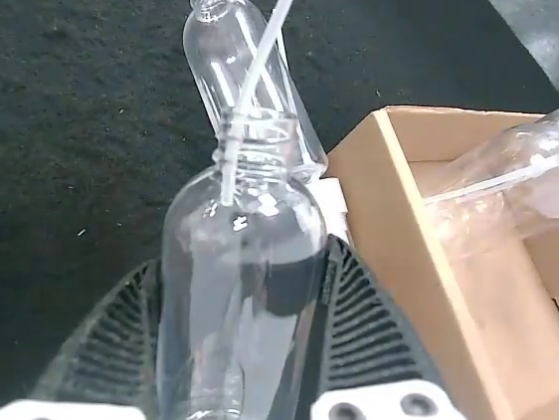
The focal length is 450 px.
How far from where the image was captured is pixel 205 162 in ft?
0.671

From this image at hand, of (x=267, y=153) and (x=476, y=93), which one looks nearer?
(x=267, y=153)

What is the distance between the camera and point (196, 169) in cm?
20.1

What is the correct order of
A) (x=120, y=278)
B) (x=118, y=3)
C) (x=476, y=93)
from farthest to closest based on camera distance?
1. (x=476, y=93)
2. (x=118, y=3)
3. (x=120, y=278)

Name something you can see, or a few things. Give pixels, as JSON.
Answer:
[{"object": "thin tube", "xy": [266, 48]}, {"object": "clear plastic bottle", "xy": [240, 218]}]

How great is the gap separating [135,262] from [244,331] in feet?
0.228

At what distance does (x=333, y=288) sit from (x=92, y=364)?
0.056 meters

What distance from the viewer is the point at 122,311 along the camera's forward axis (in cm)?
10.5

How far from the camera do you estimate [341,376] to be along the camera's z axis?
0.286 ft

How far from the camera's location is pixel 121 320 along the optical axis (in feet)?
0.335

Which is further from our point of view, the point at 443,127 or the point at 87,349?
the point at 443,127

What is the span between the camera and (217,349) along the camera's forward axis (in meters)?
0.119

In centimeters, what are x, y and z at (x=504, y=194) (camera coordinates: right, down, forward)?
(8.7, -0.6, 17.8)

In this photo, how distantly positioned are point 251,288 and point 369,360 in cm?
3.9

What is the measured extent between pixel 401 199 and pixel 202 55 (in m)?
0.107

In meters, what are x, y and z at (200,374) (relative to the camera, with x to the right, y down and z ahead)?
(-0.021, 0.043, 0.119)

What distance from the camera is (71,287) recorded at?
0.515 feet

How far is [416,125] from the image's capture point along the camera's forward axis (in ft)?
0.725
